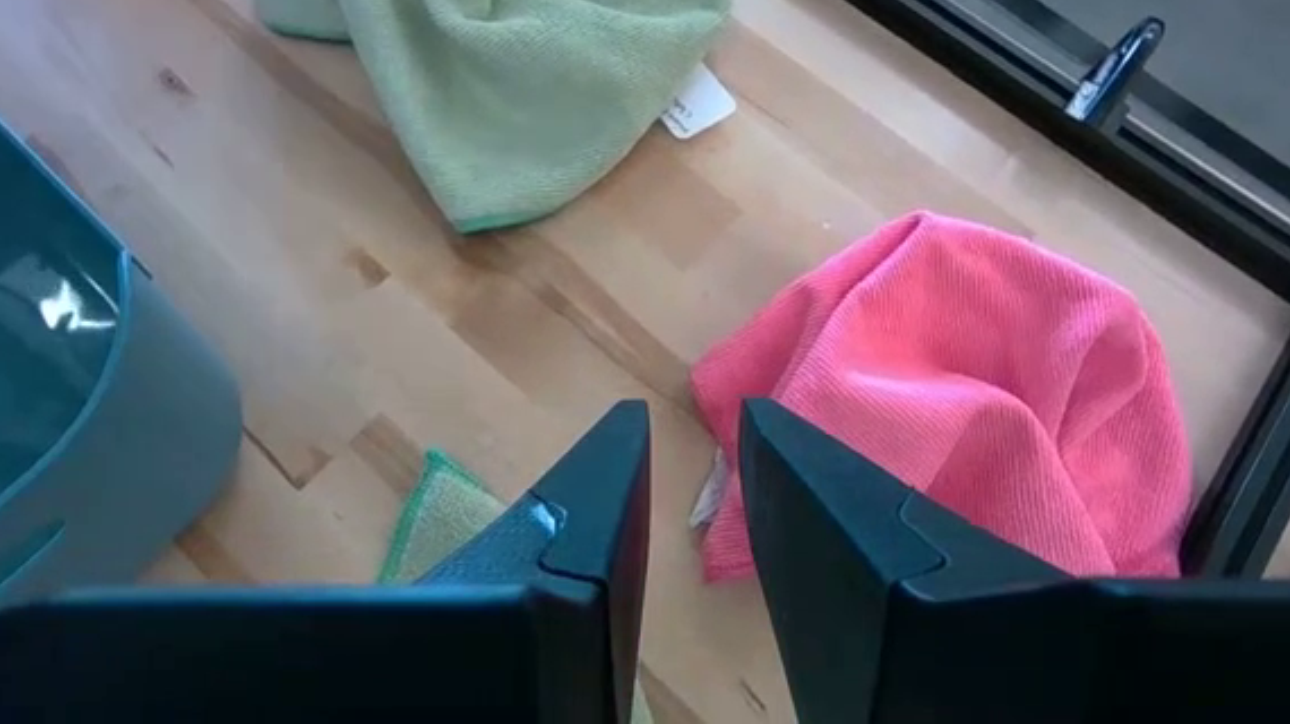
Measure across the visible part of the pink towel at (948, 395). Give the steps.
True size ≈ 20.2 cm
Edges: (696, 400), (1173, 392)
Size in pixels = √((1173 - 696)² + (400 - 392)²) = 477 px
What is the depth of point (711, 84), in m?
0.368
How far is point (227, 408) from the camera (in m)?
0.268
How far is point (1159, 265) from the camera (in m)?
0.348
